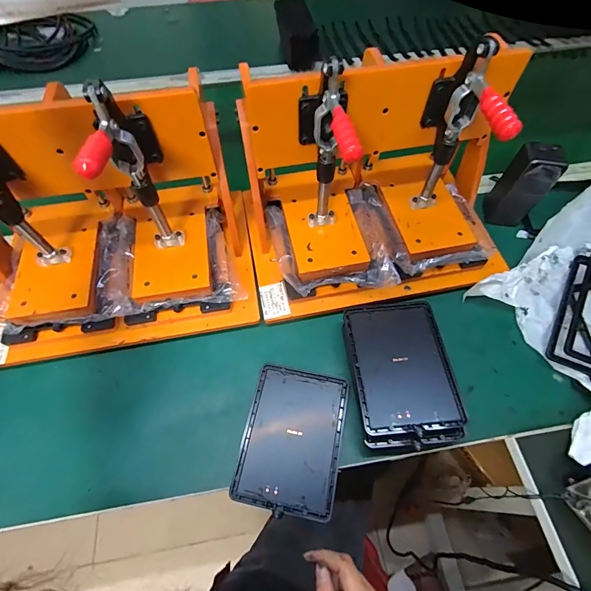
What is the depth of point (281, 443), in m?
0.423
